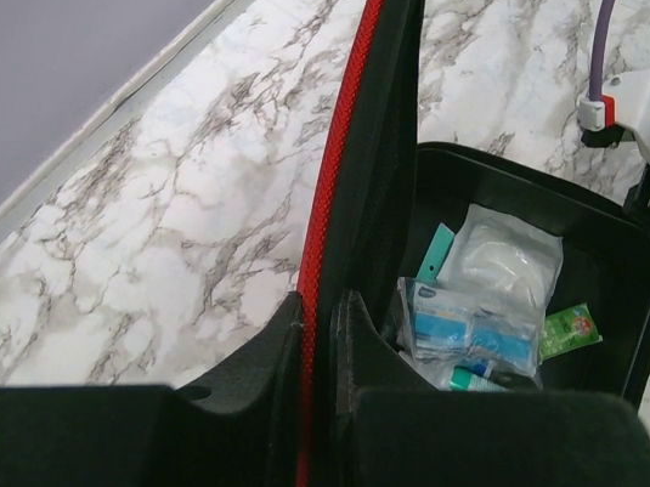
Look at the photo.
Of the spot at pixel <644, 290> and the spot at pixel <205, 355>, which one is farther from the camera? The spot at pixel <205, 355>.
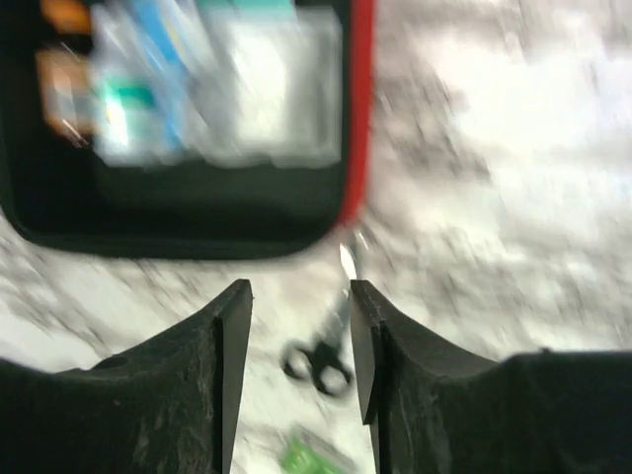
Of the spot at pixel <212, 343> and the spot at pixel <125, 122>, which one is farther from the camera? The spot at pixel <125, 122>.
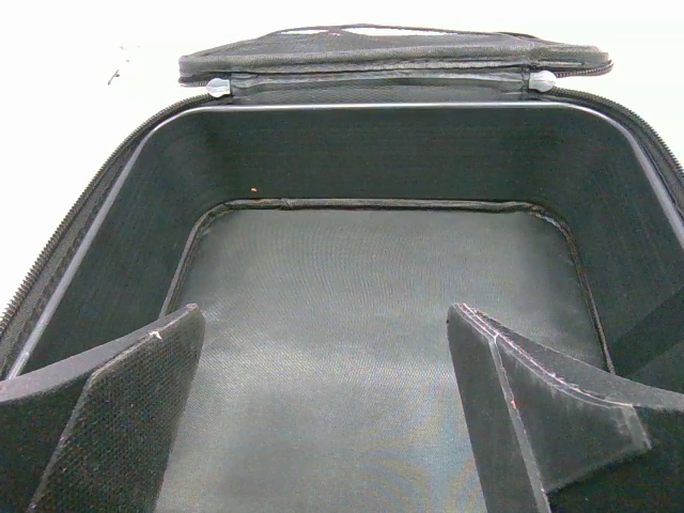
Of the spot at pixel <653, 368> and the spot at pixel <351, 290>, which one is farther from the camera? The spot at pixel <351, 290>.
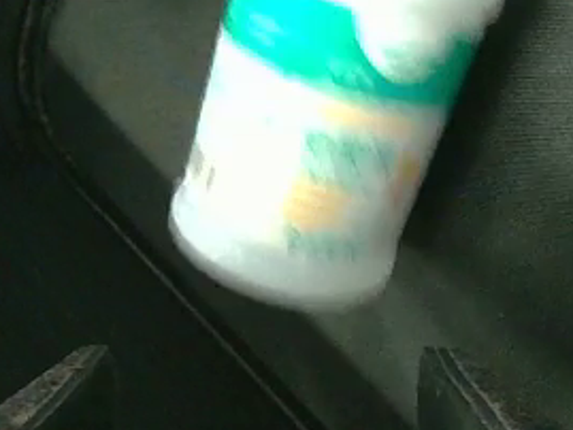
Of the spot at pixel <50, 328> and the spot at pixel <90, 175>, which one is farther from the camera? The spot at pixel <90, 175>.
